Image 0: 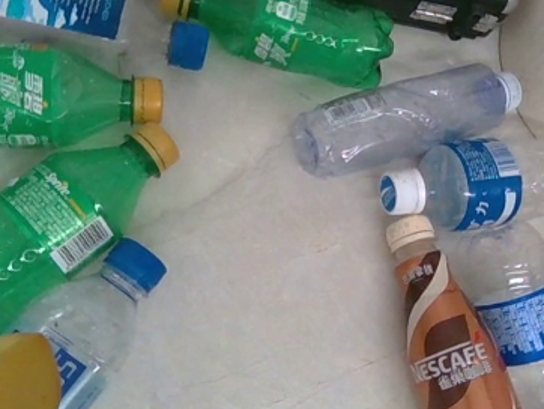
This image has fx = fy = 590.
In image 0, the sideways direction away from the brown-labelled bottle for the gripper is left.
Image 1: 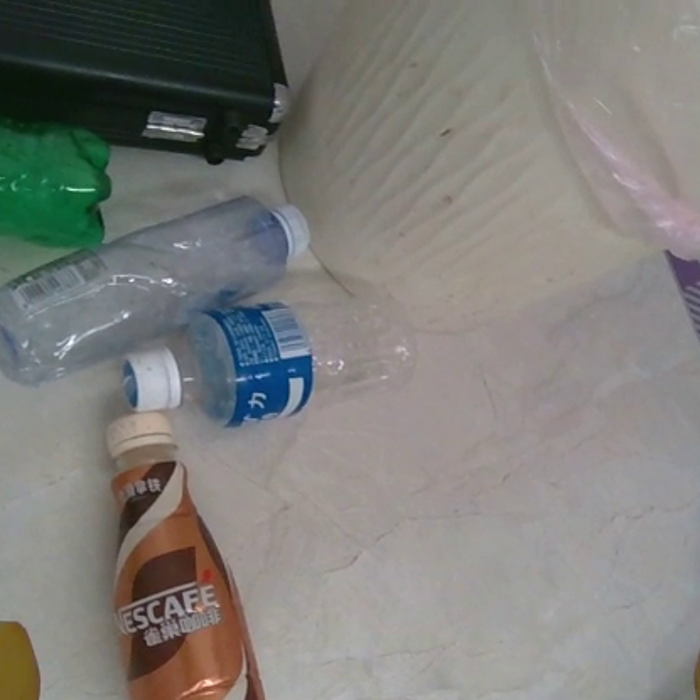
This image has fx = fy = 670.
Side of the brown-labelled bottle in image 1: left.
